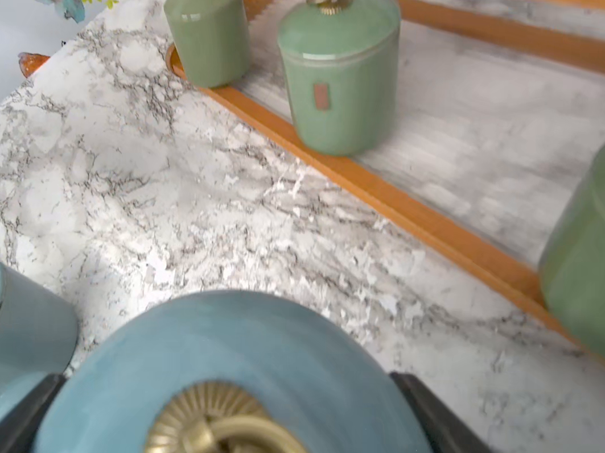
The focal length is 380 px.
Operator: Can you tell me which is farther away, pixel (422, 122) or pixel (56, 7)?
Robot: Pixel (56, 7)
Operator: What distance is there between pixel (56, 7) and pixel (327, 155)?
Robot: 63.0 centimeters
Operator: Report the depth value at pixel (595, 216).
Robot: 17.7 centimeters
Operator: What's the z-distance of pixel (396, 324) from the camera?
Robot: 26.2 centimeters
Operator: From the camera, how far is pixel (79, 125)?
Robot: 43.7 centimeters
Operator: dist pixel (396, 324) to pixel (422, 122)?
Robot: 15.3 centimeters
